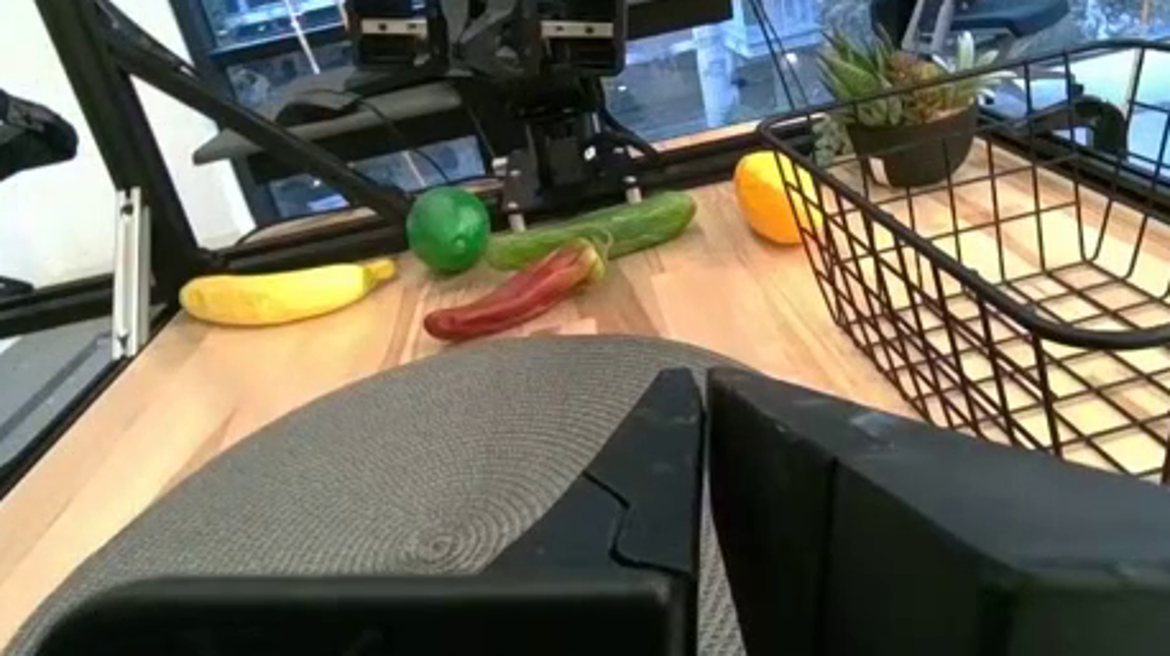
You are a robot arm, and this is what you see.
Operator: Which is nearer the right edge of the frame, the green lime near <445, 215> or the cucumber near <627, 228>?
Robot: the cucumber
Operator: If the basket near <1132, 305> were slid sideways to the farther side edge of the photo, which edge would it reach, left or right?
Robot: left
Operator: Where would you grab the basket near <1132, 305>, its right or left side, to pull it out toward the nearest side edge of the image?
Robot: right
